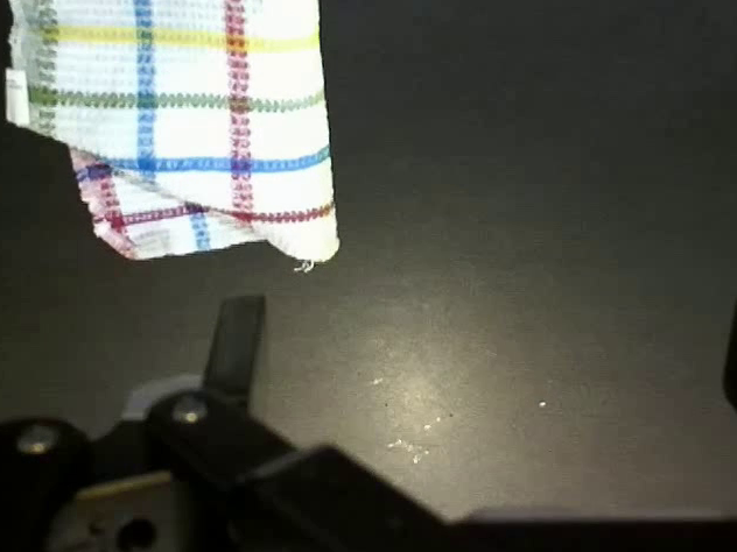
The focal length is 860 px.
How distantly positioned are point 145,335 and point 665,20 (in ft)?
1.046

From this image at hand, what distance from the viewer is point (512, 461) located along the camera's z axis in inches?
22.44

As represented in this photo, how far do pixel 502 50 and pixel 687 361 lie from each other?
9.75 inches

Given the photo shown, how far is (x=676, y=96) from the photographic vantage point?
448mm

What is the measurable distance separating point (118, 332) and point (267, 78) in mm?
178

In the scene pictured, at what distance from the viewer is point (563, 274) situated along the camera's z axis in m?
0.497

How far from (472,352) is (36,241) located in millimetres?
255

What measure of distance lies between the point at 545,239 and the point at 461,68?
4.58 inches

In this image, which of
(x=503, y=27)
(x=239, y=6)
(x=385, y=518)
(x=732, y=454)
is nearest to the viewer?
(x=385, y=518)

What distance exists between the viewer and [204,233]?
17.38 inches

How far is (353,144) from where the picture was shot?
1.420 feet

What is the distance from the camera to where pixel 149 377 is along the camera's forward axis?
491 millimetres

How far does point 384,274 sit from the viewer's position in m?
0.478

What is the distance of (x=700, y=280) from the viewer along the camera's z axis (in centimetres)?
51.3

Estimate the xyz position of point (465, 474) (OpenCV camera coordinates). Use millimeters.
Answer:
(64, 131, 570)

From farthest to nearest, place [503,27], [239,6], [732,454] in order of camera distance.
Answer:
[732,454] > [503,27] > [239,6]

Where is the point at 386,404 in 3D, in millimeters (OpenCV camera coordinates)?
(11, 79, 529)

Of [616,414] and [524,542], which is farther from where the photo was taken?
[616,414]

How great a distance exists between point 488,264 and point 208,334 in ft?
0.534

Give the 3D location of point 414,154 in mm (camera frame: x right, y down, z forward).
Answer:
(24, -63, 441)

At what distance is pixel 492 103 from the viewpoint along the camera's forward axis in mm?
433

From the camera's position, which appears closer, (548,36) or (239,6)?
(239,6)
